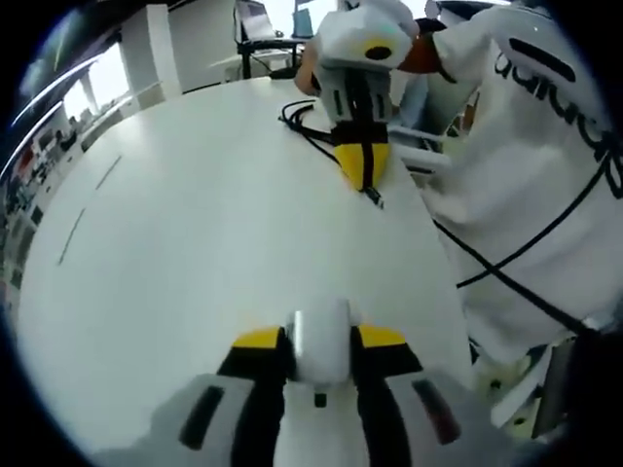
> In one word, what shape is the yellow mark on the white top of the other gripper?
Oval
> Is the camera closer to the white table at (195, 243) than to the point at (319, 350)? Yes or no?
no
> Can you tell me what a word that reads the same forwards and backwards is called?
A palindrome
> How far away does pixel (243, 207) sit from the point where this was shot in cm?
~19.1 cm
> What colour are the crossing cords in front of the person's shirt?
The crossing cords are black.
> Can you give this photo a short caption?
Two grippers at a white table
